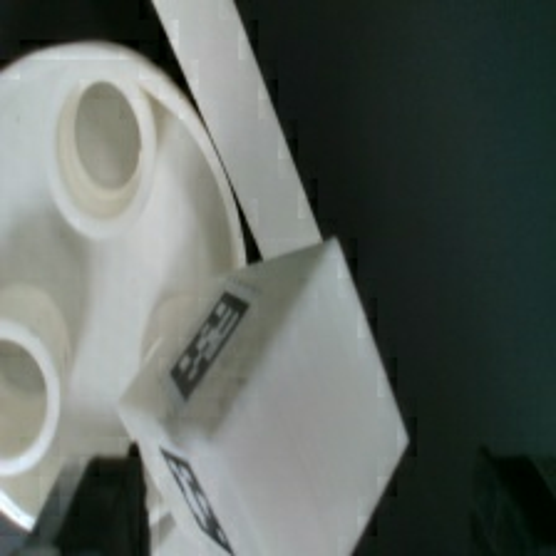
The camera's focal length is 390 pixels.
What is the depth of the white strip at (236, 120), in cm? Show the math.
True size: about 2.1 cm
Opposite edges: (211, 132), (272, 105)
Apparent size = sqrt((272 - 211)^2 + (132 - 105)^2) = 67 px
Depth = focal length * true size / apparent size = 390 * 2.1 / 67 = 12.2 cm
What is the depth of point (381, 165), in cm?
17.8
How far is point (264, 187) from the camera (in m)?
0.135
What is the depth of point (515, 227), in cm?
20.4
